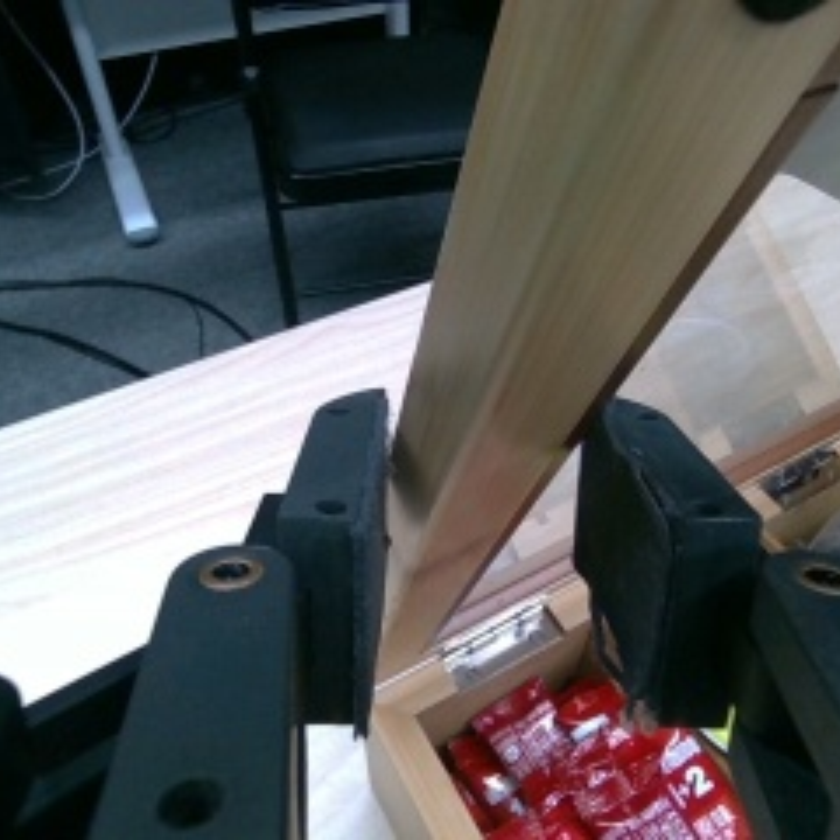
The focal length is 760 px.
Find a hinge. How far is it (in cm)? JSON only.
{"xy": [519, 635], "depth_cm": 23.8}
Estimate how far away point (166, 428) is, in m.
0.399
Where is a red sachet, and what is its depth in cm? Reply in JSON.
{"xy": [512, 726], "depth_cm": 23.7}
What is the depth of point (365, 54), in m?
1.276
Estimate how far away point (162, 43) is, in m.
1.752
